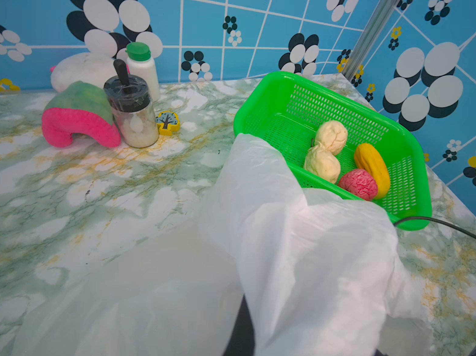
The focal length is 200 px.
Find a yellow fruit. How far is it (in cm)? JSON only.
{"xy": [368, 158], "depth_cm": 46.4}
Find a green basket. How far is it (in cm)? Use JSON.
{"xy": [289, 105], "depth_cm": 53.1}
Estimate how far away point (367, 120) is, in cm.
49.0
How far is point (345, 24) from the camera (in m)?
0.65
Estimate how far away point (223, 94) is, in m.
0.55
